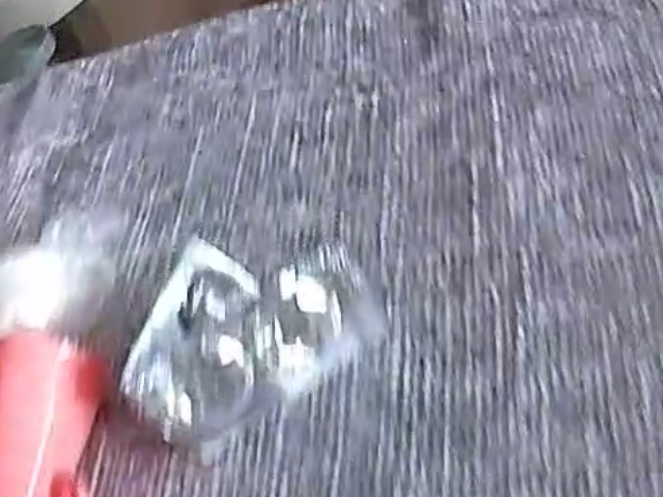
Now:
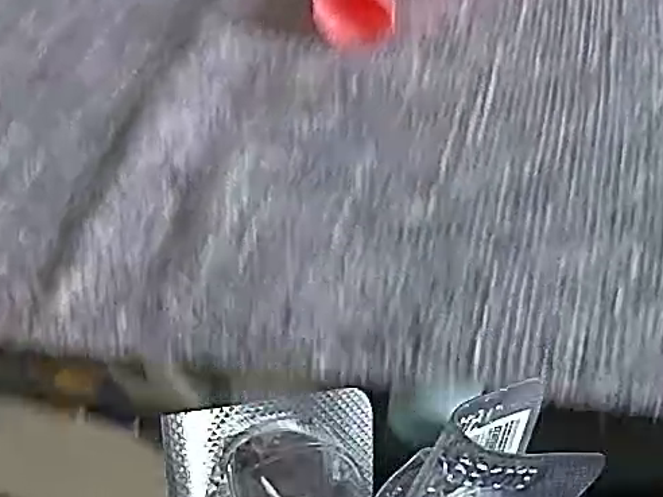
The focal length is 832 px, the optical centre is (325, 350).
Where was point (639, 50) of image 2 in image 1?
out of view
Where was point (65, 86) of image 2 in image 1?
out of view
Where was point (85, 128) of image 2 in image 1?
out of view
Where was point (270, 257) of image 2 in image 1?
out of view
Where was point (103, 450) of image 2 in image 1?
out of view
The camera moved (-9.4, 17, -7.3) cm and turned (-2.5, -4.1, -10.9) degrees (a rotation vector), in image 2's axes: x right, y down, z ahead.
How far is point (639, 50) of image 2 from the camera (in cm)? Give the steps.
In image 1: out of view, so can't triangulate
Depth by eye ≈ 23.9 cm
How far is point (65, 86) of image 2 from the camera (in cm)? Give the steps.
In image 1: out of view, so can't triangulate
Depth by eye ≈ 31.9 cm
